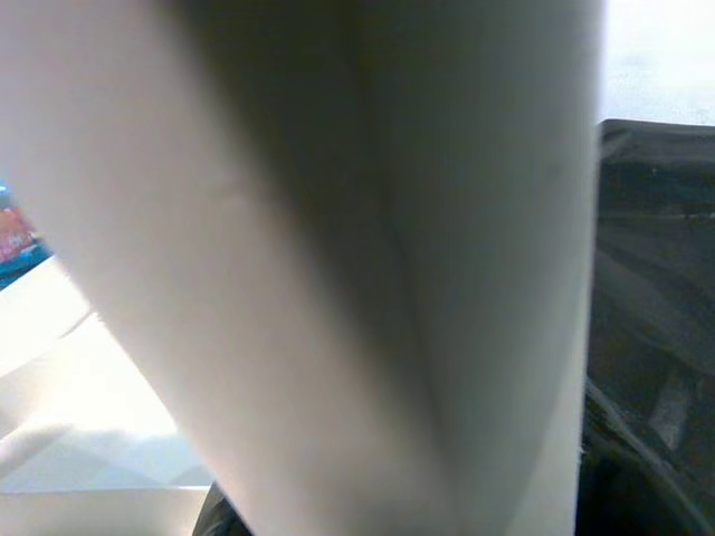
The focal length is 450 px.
Input: I want to know how far point (373, 271) is from the camera. I need it in metres. Return JSON.
Output: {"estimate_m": 0.04}
Input: What's the z-distance of point (205, 76) from the camera in metres? Return JSON.
Output: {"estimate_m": 0.04}
Input: Compute the depth of point (410, 193) in camera coordinates. I need it in metres. Return JSON.
Output: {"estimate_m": 0.04}
Input: please estimate depth for point (312, 501)
I need it in metres. Return JSON.
Output: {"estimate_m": 0.06}
Input: Estimate the true distance between point (312, 501) and point (620, 431). I need it in metres. Return JSON.
Output: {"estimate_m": 0.04}
Input: Less than 0.1 m between the lens and point (312, 487)? Return JSON.
Output: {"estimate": true}
Input: depth from camera for point (620, 431)
I need it in metres. Return JSON.
Output: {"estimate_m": 0.06}
Input: What's the 3D distance point (320, 22) to point (312, 487) in metres? Return JSON.
Output: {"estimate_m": 0.05}
